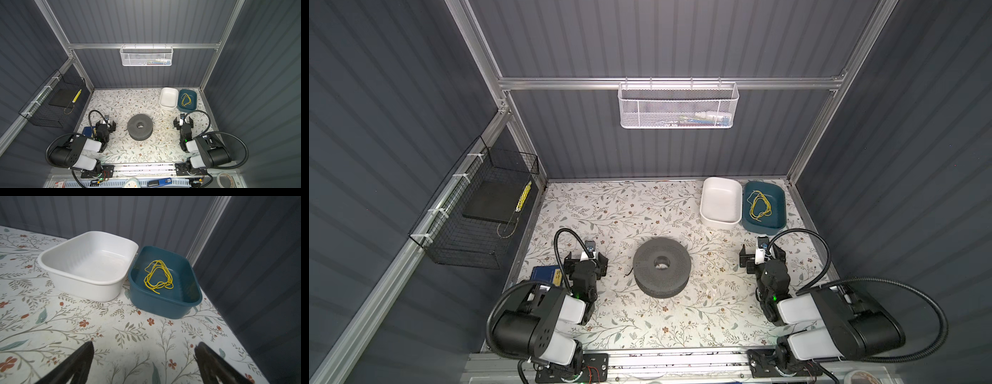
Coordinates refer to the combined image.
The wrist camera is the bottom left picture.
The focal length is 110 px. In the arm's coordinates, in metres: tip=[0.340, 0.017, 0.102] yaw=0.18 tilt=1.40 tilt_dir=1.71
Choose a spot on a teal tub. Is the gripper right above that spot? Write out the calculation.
Teal tub: at (159, 308)
Going straight down, the gripper lands at: (128, 380)
Error right in the image ~ 0.046 m
Error up in the image ~ 0.101 m
Image right, in the arm's axes = (cos(yaw), sin(yaw)) = (cos(0.18), sin(0.18)) = (0.984, 0.179)
Image up, in the arm's axes = (-sin(yaw), cos(yaw)) = (-0.179, 0.984)
Move = error right * image right + error up * image up = 0.046 * (0.984, 0.179) + 0.101 * (-0.179, 0.984) = (0.027, 0.108) m
Goal = tip + move = (0.340, 0.017) + (0.027, 0.108) = (0.367, 0.125) m
Distance to move = sqrt(0.027**2 + 0.108**2) = 0.111 m
Lined up (within 0.02 m)? 0.111 >= 0.02, so no
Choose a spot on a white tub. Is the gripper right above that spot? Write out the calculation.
White tub: at (84, 287)
Going straight down, the gripper lands at: (128, 380)
Error right in the image ~ -0.100 m
Error up in the image ~ 0.110 m
Image right, in the arm's axes = (cos(yaw), sin(yaw)) = (cos(0.18), sin(0.18)) = (0.984, 0.179)
Image up, in the arm's axes = (-sin(yaw), cos(yaw)) = (-0.179, 0.984)
Move = error right * image right + error up * image up = -0.100 * (0.984, 0.179) + 0.110 * (-0.179, 0.984) = (-0.118, 0.090) m
Goal = tip + move = (0.340, 0.017) + (-0.118, 0.090) = (0.222, 0.107) m
Distance to move = sqrt((-0.118)**2 + 0.090**2) = 0.148 m
Lined up (within 0.02 m)? 0.148 >= 0.02, so no
